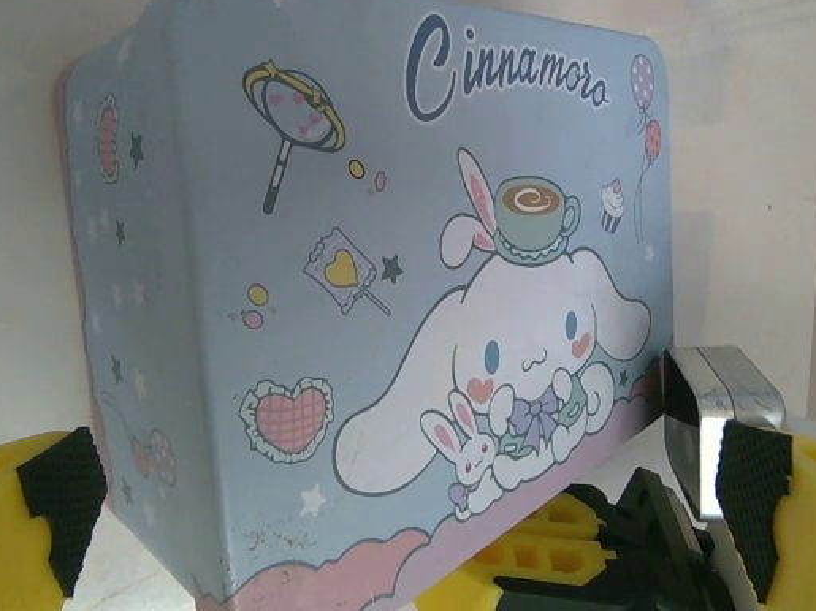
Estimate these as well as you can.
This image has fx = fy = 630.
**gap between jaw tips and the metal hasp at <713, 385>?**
roughly 12.5 cm

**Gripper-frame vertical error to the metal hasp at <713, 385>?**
4.6 cm down

